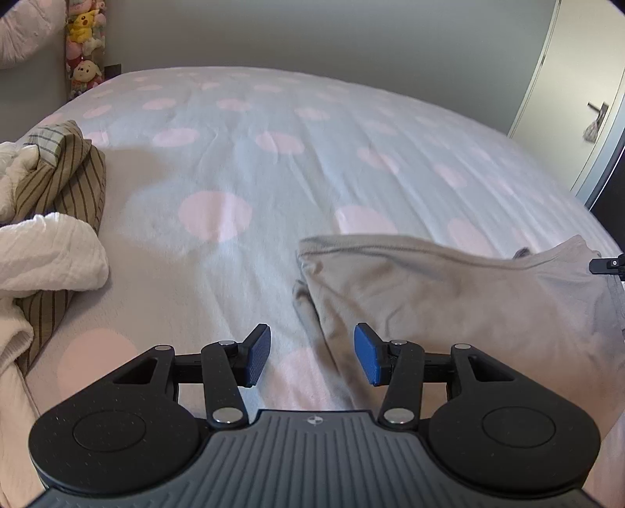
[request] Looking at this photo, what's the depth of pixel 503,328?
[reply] 218 mm
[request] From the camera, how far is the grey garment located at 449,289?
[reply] 227 mm
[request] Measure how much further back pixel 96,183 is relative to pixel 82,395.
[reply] 175 mm
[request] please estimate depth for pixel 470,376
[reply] 72 mm
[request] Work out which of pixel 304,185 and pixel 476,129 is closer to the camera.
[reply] Pixel 304,185
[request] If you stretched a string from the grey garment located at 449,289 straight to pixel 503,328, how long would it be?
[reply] 69 mm
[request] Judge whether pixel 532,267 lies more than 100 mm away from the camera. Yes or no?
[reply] Yes
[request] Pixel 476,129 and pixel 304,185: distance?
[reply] 921 mm
